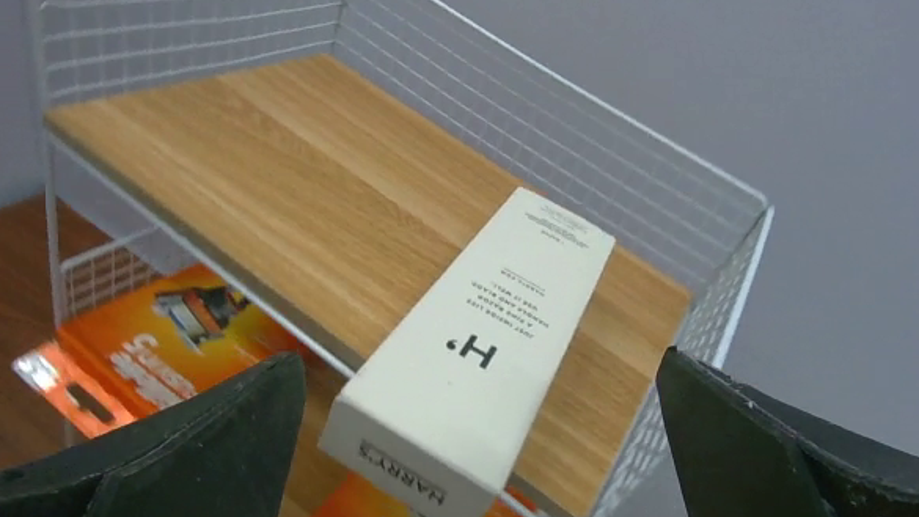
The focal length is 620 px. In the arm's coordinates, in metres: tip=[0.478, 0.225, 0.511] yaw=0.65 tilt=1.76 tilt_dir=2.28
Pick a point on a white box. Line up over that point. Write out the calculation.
White box: at (432, 420)
Where the gripper would land: (430, 482)
Gap right in the image ≈ -0.003 m
Gap up in the image ≈ 0.016 m
Image right, in the arm's axes = (cos(yaw), sin(yaw)) = (cos(0.65), sin(0.65)) = (0.796, 0.605)
Image up, in the arm's axes = (-sin(yaw), cos(yaw)) = (-0.605, 0.796)
Move = gap right × image right + gap up × image up = -0.003 × (0.796, 0.605) + 0.016 × (-0.605, 0.796) = (-0.012, 0.011) m
Goal = tip + move = (0.478, 0.225) + (-0.012, 0.011) = (0.466, 0.236) m
Distance to move = √((-0.012)² + 0.011²) = 0.016 m
Lined up to begin with (within 0.02 m)? 0.016 < 0.02, so yes
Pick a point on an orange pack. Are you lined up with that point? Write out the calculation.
Orange pack: at (184, 333)
Where the gripper would land: (430, 482)
Gap right in the image ≈ -0.138 m
Gap up in the image ≈ 0.179 m
Image right, in the arm's axes = (cos(yaw), sin(yaw)) = (cos(0.65), sin(0.65)) = (0.796, 0.605)
Image up, in the arm's axes = (-sin(yaw), cos(yaw)) = (-0.605, 0.796)
Move = gap right × image right + gap up × image up = -0.138 × (0.796, 0.605) + 0.179 × (-0.605, 0.796) = (-0.218, 0.059) m
Goal = tip + move = (0.478, 0.225) + (-0.218, 0.059) = (0.260, 0.284) m
Distance to move = √((-0.218)² + 0.059²) = 0.226 m
Lined up (within 0.02 m)? 0.226 ≥ 0.02, so no
